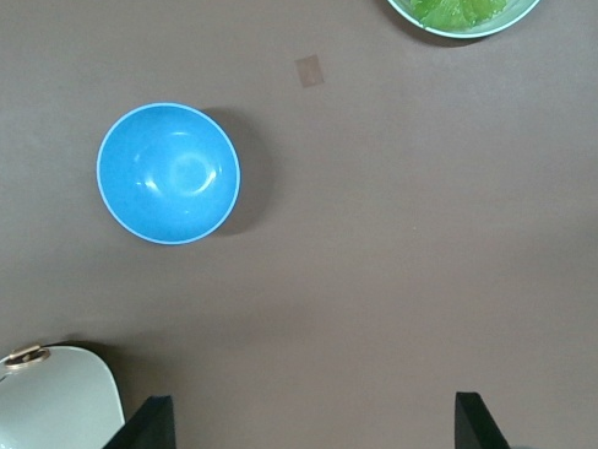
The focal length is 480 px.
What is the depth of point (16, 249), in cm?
51.0
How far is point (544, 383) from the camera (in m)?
0.564
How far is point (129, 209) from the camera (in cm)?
46.9
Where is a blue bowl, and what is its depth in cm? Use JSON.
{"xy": [169, 172], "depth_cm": 49.3}
